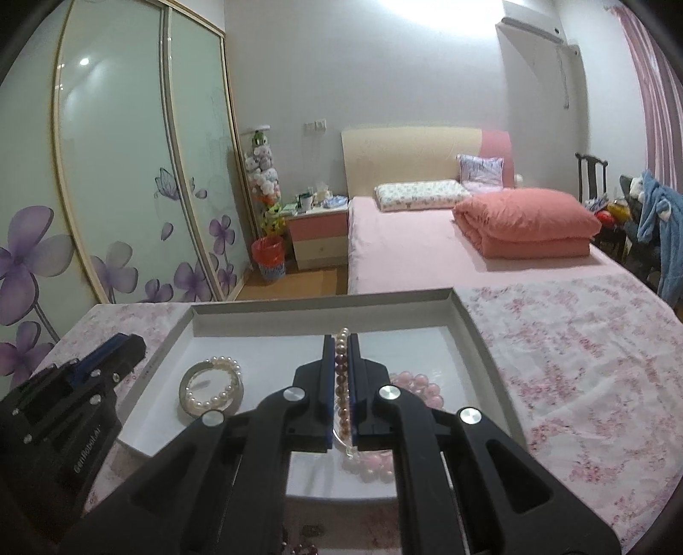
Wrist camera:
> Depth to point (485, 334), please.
Point (485, 334) sits about 244 millimetres away.
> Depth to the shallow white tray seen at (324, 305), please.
The shallow white tray seen at (324, 305) sits about 289 millimetres away.
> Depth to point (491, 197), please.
Point (491, 197) sits about 1044 millimetres away.
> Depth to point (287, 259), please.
Point (287, 259) sits about 2139 millimetres away.
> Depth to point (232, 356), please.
Point (232, 356) sits about 263 millimetres away.
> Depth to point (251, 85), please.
Point (251, 85) sits about 1663 millimetres away.
